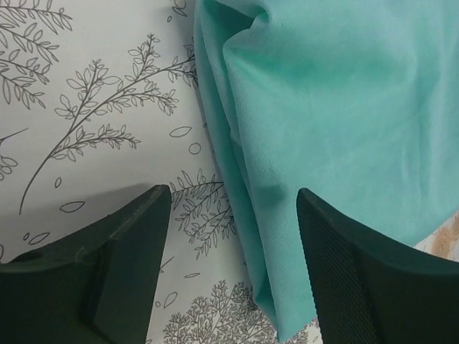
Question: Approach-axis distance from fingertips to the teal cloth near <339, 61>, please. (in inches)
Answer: 2.1 in

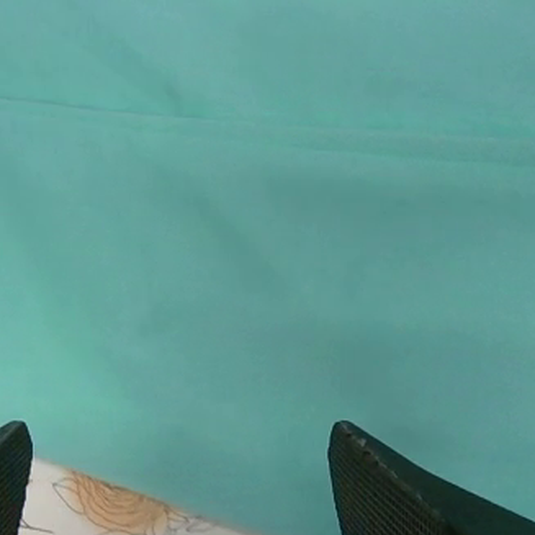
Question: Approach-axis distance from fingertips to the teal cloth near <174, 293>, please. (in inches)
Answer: 3.0 in

